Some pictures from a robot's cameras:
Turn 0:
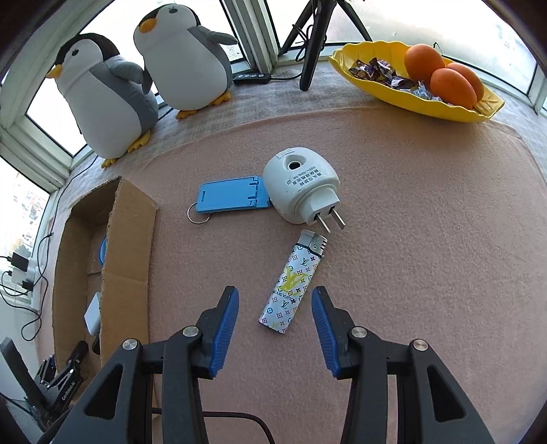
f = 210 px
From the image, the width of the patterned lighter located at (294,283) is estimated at 2.2 cm.
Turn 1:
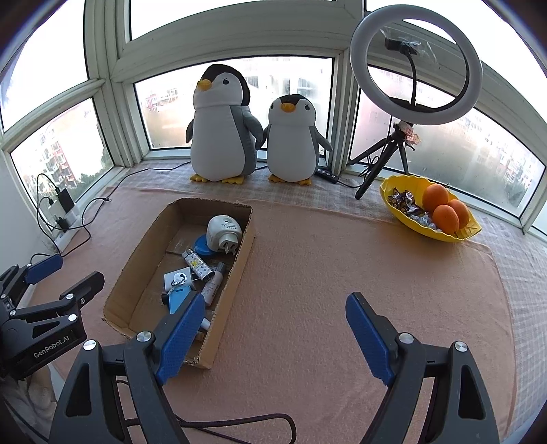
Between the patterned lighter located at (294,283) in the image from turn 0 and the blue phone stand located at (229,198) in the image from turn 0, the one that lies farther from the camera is the blue phone stand.
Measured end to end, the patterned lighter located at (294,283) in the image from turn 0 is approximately 7.9 cm.
